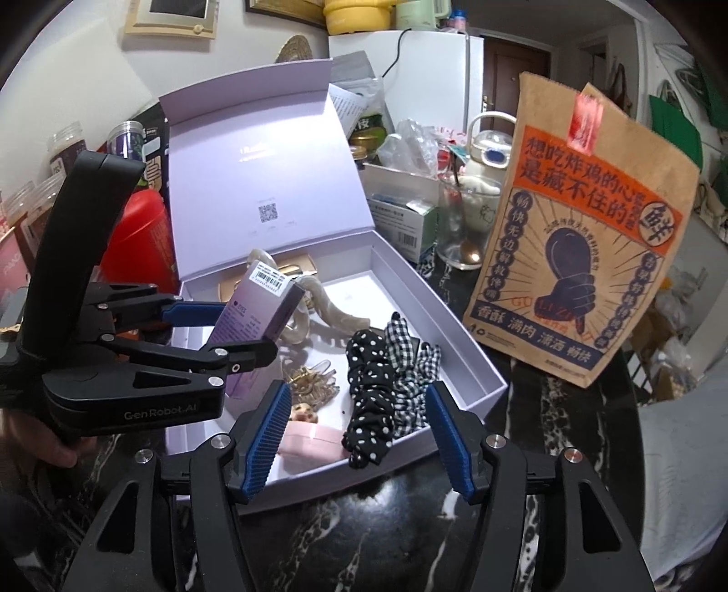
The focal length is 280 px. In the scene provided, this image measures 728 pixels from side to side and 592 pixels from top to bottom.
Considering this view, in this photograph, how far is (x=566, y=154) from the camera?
121 mm

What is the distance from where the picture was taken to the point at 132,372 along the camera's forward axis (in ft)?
0.277

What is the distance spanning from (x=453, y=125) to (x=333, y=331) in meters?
0.837

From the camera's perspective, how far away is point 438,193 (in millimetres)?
313

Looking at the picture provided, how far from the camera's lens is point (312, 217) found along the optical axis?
0.290m

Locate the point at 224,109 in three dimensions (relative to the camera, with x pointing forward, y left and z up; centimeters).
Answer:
(26.6, 17.6, 26.4)

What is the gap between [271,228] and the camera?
0.916ft

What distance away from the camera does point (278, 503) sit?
0.153 metres

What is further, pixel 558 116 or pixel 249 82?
pixel 249 82

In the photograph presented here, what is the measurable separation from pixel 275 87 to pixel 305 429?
1.262 feet

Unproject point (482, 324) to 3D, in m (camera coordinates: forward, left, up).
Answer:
(0.239, -0.113, -0.012)

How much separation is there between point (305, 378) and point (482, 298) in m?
0.160

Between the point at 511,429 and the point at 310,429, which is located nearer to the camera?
the point at 310,429

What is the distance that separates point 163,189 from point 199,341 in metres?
0.223

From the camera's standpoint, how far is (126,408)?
0.238 feet

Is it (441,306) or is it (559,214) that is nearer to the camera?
(559,214)

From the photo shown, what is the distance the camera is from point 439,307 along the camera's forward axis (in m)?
0.221

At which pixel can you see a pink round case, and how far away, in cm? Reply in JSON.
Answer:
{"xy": [310, 441], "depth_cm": 14.9}

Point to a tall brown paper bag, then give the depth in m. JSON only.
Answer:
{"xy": [582, 255], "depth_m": 0.154}

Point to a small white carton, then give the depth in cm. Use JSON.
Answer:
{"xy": [410, 222], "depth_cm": 32.7}

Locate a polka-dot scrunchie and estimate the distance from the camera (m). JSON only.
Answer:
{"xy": [368, 392], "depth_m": 0.153}
